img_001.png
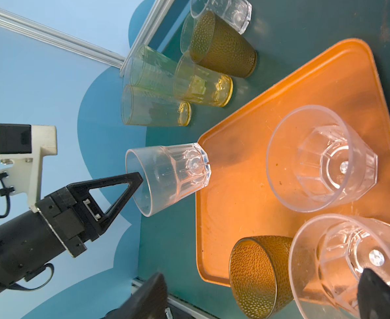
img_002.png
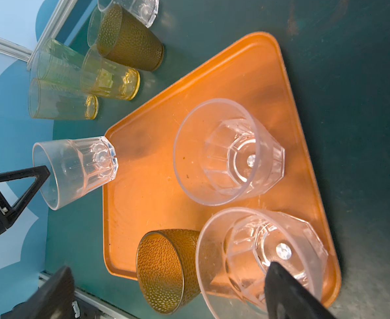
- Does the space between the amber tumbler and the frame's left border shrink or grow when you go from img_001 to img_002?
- shrink
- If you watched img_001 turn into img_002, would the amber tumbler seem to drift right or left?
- left
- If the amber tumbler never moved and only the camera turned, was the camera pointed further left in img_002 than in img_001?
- no
